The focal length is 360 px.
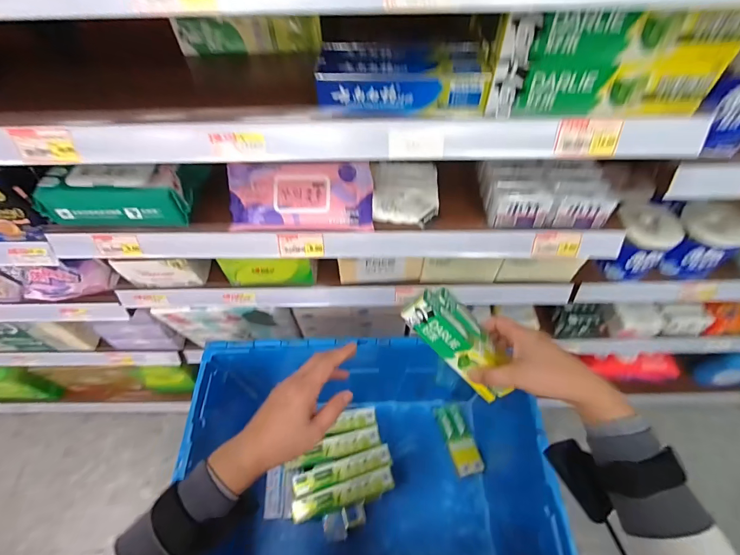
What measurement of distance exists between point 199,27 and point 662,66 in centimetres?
55.6

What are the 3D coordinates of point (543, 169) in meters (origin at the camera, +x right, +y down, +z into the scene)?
(0.266, -0.166, 0.554)

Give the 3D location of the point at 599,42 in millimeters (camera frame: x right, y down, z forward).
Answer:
(223, -228, 351)

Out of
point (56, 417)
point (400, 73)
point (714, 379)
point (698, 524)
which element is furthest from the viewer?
point (56, 417)

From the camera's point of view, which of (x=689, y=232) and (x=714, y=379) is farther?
(x=714, y=379)

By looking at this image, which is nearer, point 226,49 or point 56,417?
point 226,49

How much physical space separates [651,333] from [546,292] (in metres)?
0.40

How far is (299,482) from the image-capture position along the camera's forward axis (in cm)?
70.7

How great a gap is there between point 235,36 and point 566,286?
68.7 centimetres

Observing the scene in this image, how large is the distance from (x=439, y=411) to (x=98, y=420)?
4.194 feet

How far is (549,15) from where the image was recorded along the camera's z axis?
334 mm

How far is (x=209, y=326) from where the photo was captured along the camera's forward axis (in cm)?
80.2

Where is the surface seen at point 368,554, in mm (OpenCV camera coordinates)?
(-3, 556, 725)

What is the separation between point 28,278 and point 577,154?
947mm

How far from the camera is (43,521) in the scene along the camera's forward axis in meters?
1.20

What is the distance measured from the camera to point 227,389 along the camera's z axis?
2.367ft

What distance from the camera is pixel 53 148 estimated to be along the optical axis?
0.42 metres

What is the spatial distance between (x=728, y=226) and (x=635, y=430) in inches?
21.91

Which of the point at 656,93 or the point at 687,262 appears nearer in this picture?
the point at 656,93

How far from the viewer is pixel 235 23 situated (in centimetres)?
48.0

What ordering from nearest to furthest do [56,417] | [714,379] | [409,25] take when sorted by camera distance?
[409,25]
[714,379]
[56,417]

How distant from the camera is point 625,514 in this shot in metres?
0.32

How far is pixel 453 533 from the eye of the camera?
728mm
